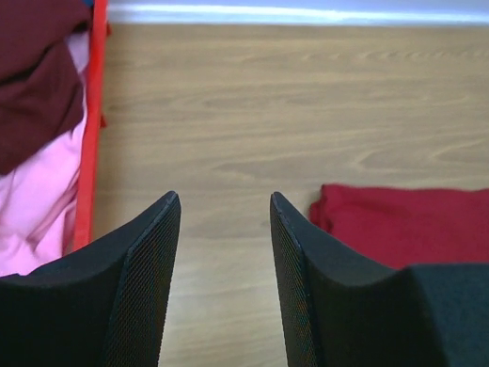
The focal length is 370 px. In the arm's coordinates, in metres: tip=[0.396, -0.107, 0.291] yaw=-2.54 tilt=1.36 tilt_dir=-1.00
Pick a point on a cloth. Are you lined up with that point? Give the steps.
Cloth: at (8, 93)
Going straight down, the gripper lands at: (200, 290)
Error right in the image ~ -0.181 m
Error up in the image ~ 0.148 m
Image right, in the arm's axes = (cos(yaw), sin(yaw)) = (cos(-2.54), sin(-2.54)) = (-0.824, -0.566)
Image up, in the arm's axes = (-sin(yaw), cos(yaw)) = (0.566, -0.824)
Move = error right * image right + error up * image up = -0.181 * (-0.824, -0.566) + 0.148 * (0.566, -0.824) = (0.233, -0.020) m
New position = tip + move = (0.396, -0.107) + (0.233, -0.020) = (0.629, -0.127) m
Length of the move = sqrt(0.233**2 + (-0.020)**2) = 0.234 m
Lined up (within 0.02 m)? 0.234 >= 0.02, so no
